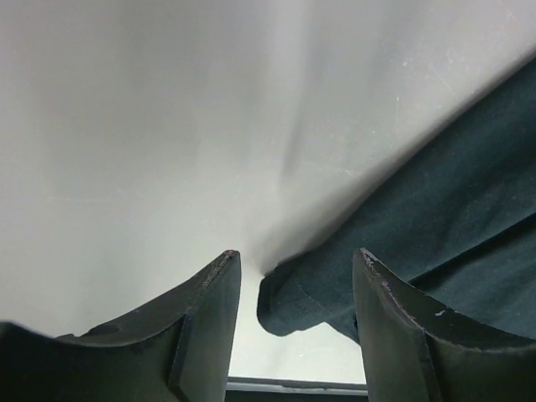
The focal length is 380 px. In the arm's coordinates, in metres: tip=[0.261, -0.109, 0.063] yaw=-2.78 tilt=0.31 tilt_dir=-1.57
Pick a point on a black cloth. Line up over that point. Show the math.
Black cloth: pixel (486, 221)
Where the gripper would land: (285, 193)
Offset right in the image ≈ 0.095 m
Offset up in the image ≈ -0.008 m
Image right, in the arm's axes = (cos(yaw), sin(yaw)) = (cos(-2.78), sin(-2.78)) = (-0.935, -0.354)
Image up, in the arm's axes = (-sin(yaw), cos(yaw)) = (0.354, -0.935)
Move = offset right * image right + offset up * image up = 0.095 * (-0.935, -0.354) + (-0.008) * (0.354, -0.935) = (-0.092, -0.026) m
Target = tip + move = (0.261, -0.109) + (-0.092, -0.026) = (0.169, -0.135) m
Distance to move = sqrt((-0.092)^2 + (-0.026)^2) = 0.096 m
Already lined up (within 0.02 m)? 0.096 >= 0.02, so no
